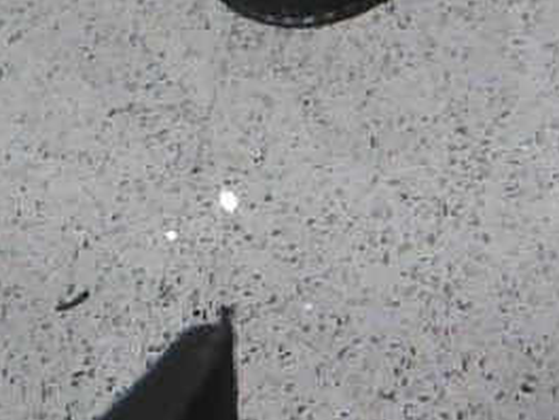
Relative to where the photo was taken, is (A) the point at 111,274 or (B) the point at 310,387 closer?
(B) the point at 310,387

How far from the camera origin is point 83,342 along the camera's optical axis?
28.8 centimetres

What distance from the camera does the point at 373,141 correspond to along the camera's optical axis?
279 millimetres

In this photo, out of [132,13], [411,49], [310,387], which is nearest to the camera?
[310,387]

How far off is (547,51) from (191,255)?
11.0 centimetres

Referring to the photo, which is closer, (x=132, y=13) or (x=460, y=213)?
(x=460, y=213)

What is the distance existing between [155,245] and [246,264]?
2.8cm

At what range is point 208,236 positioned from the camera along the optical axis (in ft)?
0.940

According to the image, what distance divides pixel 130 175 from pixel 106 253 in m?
0.023

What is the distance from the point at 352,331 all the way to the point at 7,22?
0.533 ft

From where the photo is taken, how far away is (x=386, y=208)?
270 millimetres

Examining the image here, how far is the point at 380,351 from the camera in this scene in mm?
255

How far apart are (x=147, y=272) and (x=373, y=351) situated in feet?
0.226

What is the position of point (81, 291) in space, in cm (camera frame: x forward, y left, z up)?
(29.4, 5.2, -2.1)

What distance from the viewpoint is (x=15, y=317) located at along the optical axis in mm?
299

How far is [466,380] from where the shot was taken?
24.4 centimetres

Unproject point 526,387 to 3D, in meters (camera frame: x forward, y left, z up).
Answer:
(0.238, -0.057, -0.041)

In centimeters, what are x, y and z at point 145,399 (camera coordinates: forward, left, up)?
(9.9, 1.2, -1.7)

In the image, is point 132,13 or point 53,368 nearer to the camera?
point 53,368

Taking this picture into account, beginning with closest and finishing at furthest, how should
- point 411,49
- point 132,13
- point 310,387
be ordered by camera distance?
point 310,387, point 411,49, point 132,13

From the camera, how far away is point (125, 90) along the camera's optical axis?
0.317 m

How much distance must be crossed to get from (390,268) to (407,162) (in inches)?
1.16

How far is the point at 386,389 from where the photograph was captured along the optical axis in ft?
0.824
